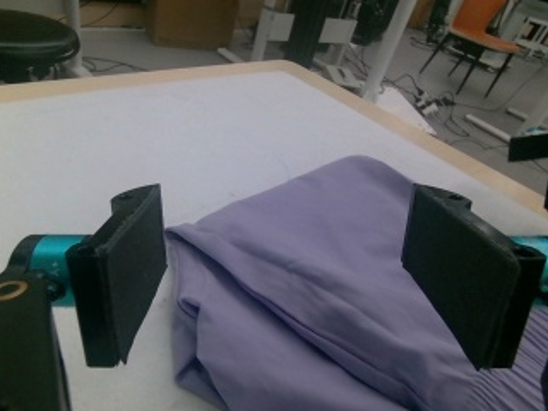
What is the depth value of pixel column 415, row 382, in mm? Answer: about 179 mm
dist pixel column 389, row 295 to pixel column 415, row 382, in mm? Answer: about 47 mm
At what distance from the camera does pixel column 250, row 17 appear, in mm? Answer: about 2847 mm
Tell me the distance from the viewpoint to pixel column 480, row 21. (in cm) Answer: about 321.5 cm
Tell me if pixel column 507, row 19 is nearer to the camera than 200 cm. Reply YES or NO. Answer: NO
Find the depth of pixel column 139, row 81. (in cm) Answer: about 40.1 cm
